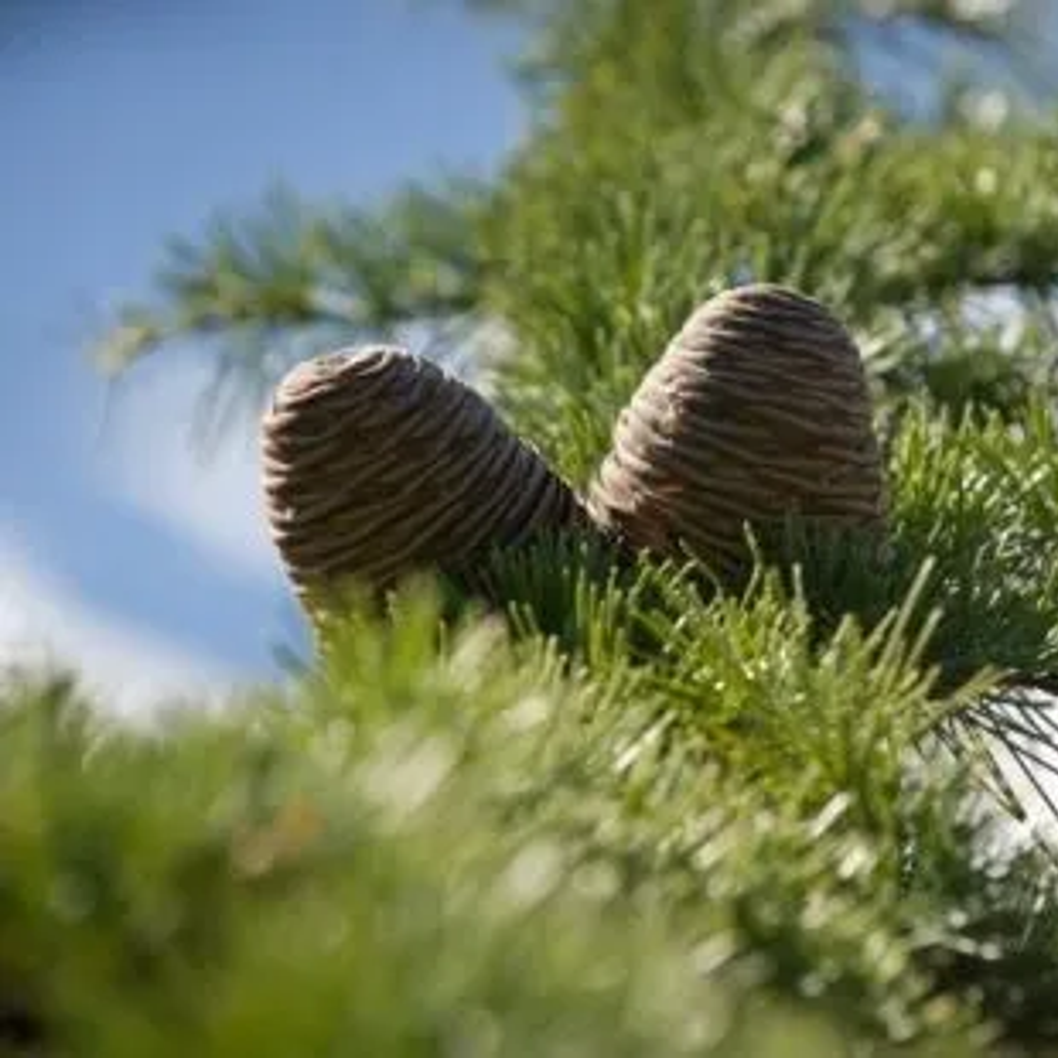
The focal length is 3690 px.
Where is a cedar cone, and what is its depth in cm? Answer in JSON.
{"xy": [394, 472], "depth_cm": 70.3}
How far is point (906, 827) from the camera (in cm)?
60.3
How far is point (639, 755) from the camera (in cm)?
59.4
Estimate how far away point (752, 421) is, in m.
0.712
